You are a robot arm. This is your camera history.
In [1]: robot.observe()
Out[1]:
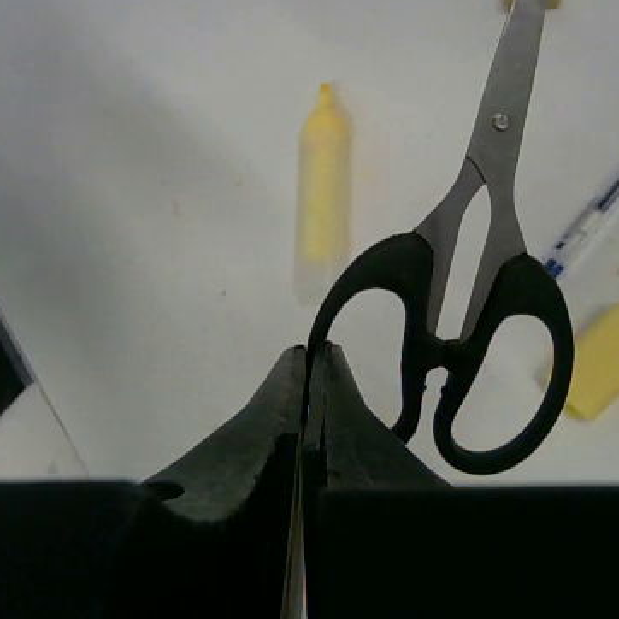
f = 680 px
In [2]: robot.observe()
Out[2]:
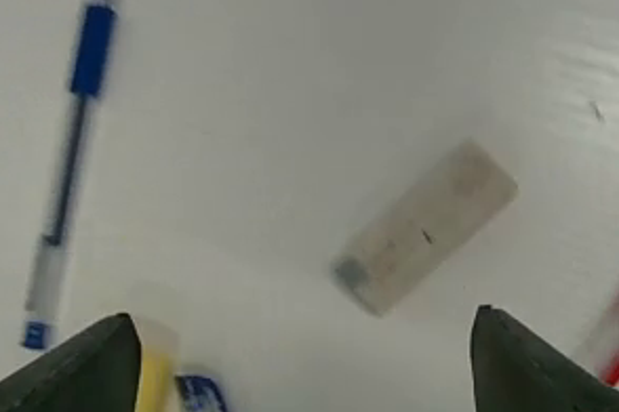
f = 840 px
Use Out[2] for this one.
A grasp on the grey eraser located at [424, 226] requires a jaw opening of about 2.3 cm.
